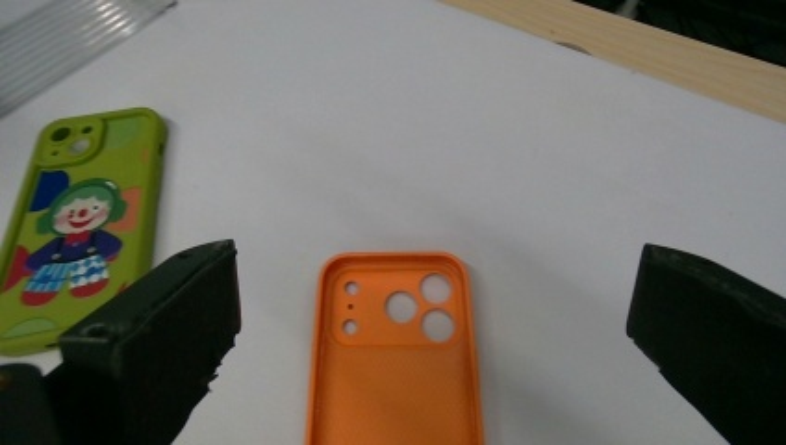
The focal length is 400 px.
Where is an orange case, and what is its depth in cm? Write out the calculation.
Position in the image: (393, 364)
Opposite edges: (314, 348), (473, 348)
Size in pixels = 473 - 314 = 159 px
True size ≈ 7.5 cm
Depth = focal length * true size / size in pixels = 400 * 7.5 / 159 = 18.9 cm
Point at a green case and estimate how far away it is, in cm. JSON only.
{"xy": [80, 234], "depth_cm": 21.8}
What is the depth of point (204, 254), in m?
0.078
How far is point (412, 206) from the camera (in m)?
0.232
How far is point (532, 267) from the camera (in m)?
0.210
